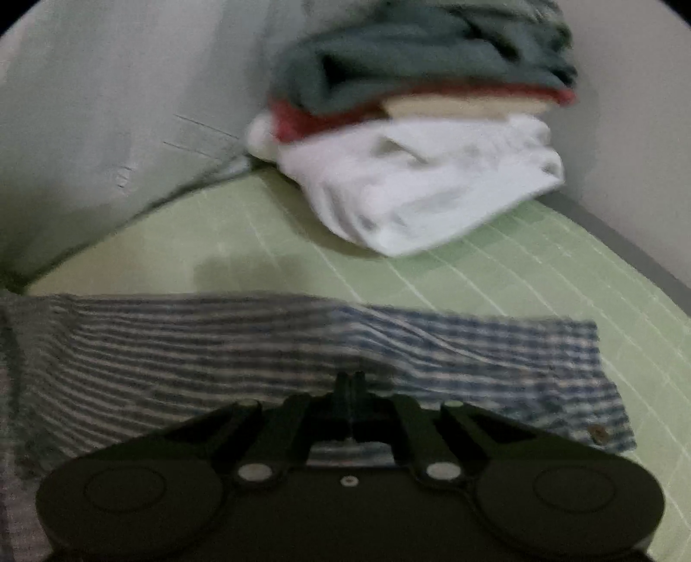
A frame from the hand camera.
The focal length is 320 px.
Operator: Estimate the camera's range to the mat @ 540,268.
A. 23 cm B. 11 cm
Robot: A.
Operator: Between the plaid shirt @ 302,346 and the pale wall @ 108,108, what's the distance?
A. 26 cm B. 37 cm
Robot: B.
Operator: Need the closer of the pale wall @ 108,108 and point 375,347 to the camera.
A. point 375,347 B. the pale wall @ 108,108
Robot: A.
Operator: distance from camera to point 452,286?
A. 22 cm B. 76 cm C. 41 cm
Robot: A.
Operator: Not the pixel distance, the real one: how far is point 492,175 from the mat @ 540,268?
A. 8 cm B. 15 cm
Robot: A.
